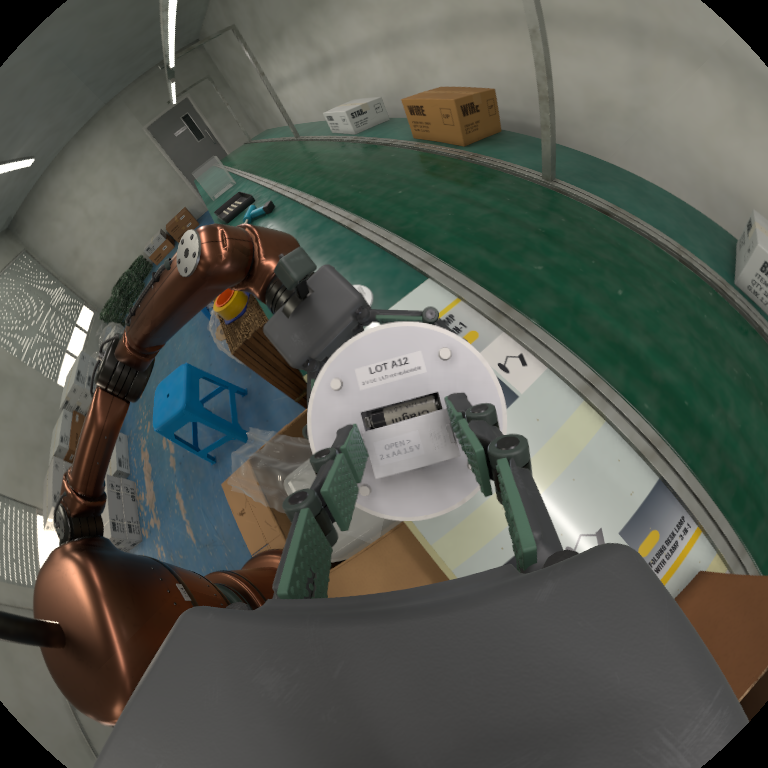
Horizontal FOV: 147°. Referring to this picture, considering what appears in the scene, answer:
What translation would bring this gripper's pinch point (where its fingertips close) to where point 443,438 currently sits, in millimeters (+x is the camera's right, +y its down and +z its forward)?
(25, 2, 18)

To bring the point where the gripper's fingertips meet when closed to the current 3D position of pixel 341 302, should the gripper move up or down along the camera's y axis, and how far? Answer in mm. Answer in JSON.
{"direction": "up", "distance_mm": 106}

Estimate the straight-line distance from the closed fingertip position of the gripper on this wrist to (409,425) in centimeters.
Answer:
2.3

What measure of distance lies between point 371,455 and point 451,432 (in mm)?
54

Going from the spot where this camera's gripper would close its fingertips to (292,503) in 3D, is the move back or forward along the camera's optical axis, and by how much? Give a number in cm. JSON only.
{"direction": "back", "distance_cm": 5.6}

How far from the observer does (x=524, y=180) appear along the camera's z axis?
655 millimetres

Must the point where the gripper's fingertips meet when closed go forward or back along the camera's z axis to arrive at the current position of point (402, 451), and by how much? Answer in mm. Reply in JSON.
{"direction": "forward", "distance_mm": 21}

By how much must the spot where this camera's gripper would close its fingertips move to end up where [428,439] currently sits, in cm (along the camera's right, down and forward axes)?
(1.6, 0.3, 2.0)

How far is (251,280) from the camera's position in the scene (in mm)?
277

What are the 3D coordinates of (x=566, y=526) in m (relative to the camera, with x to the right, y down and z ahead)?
(0.247, 0.193, 0.322)

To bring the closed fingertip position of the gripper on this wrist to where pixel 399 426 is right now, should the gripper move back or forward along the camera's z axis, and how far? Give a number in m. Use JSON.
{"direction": "forward", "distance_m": 0.023}

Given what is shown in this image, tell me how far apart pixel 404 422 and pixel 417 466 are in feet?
0.10

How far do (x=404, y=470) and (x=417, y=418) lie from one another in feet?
0.11

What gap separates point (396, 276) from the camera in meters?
0.61

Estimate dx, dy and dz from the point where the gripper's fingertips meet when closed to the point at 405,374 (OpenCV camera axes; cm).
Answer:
(0.3, -3.9, 4.7)

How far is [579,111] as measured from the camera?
0.62m

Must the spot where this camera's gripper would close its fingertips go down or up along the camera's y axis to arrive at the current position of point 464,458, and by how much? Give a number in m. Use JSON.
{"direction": "down", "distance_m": 0.021}

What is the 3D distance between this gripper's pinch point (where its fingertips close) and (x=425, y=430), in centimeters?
2.5

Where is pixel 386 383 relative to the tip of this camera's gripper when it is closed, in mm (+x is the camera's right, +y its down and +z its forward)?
(-11, -33, 49)

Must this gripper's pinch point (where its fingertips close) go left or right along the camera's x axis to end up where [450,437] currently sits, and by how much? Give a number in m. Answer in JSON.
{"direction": "right", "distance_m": 0.029}
